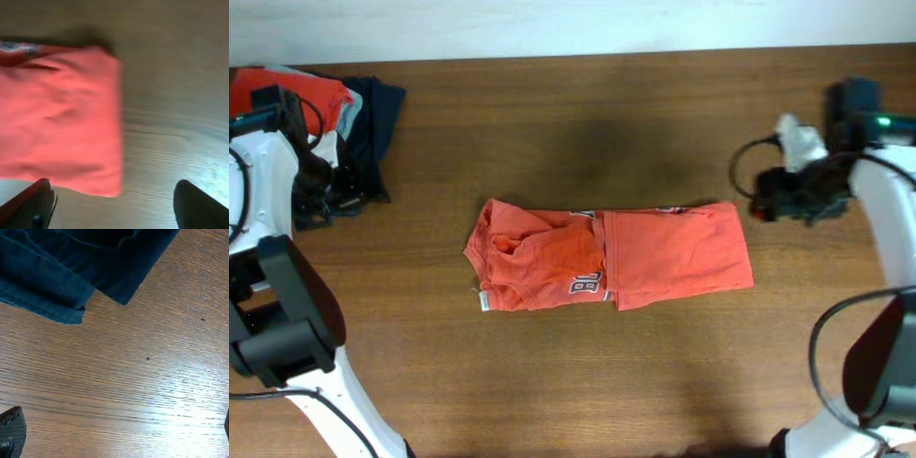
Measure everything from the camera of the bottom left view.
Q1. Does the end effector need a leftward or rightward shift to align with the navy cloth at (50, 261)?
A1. Looks like left.

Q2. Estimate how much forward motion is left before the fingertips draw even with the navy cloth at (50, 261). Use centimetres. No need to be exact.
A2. About 3 centimetres, forward only.

